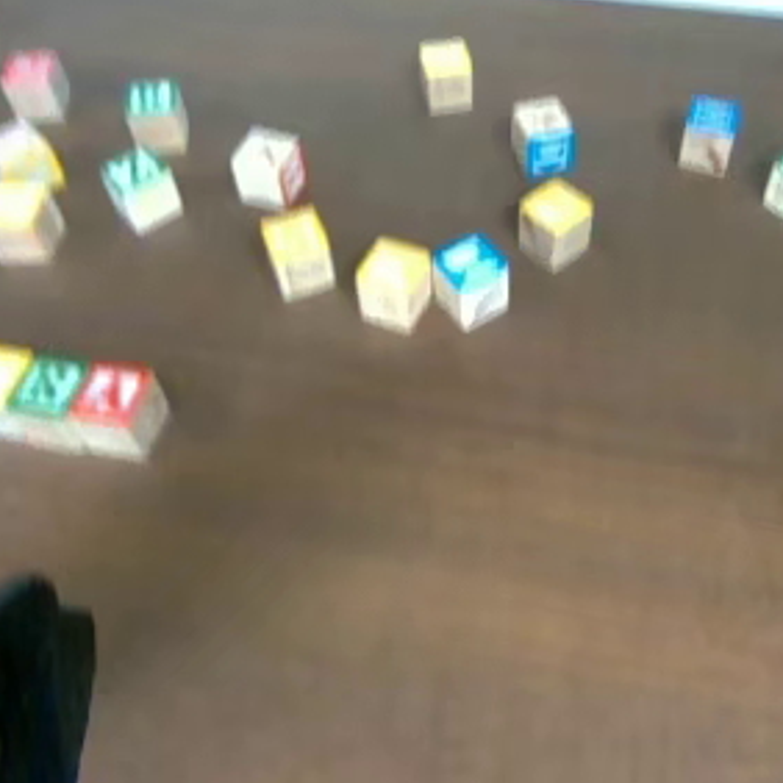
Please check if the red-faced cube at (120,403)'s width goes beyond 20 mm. Yes
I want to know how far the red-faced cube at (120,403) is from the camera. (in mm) 414 mm
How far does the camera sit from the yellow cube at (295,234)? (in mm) 484 mm
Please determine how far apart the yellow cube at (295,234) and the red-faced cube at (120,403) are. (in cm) 12.7 cm
